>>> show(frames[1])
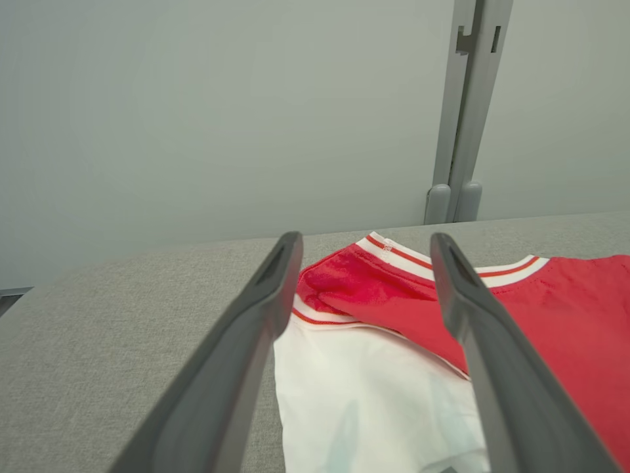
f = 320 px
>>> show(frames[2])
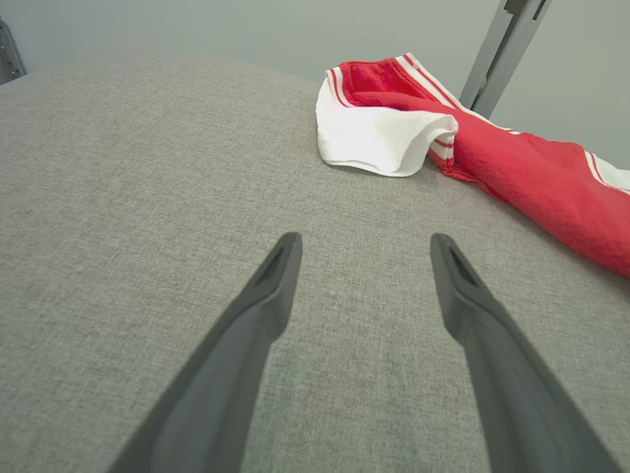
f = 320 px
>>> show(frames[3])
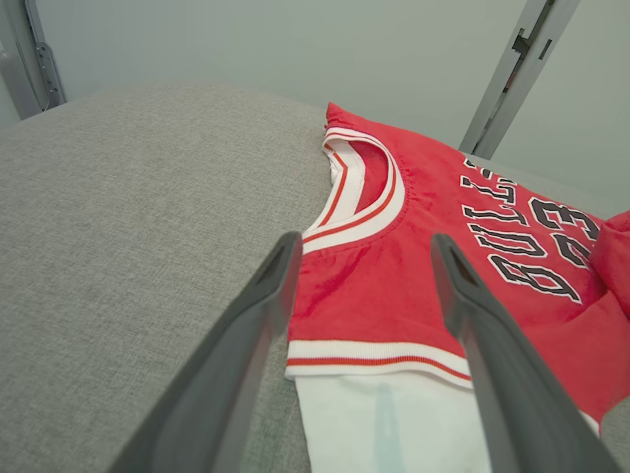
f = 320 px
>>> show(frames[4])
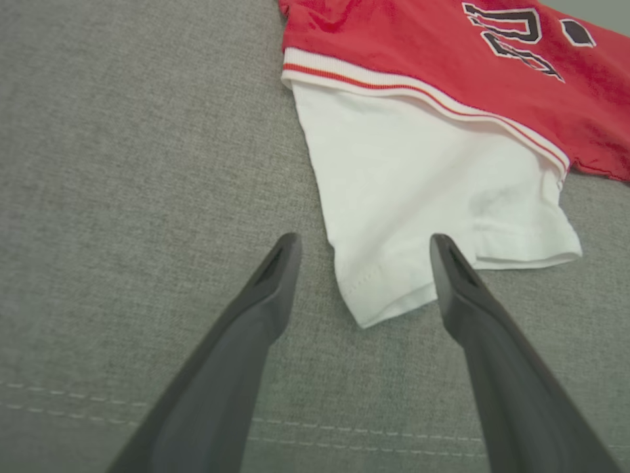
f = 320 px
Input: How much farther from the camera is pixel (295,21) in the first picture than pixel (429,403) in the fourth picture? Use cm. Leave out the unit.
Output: 29.3
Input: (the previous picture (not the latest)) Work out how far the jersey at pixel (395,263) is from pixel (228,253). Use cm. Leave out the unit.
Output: 10.5
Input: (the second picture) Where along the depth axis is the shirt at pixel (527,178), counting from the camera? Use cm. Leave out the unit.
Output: 20.9
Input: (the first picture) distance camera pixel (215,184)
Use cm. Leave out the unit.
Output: 59.6
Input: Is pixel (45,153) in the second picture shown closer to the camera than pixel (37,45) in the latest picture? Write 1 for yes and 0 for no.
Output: 0
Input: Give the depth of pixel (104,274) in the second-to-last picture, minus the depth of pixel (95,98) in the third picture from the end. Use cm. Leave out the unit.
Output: -8.3
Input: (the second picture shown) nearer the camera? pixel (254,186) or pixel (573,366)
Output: pixel (573,366)
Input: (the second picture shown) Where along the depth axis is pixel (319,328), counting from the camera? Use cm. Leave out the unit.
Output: 15.3
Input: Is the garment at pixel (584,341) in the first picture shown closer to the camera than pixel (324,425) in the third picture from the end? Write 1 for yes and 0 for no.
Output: 0
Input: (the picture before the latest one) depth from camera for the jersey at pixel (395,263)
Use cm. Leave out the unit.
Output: 19.8
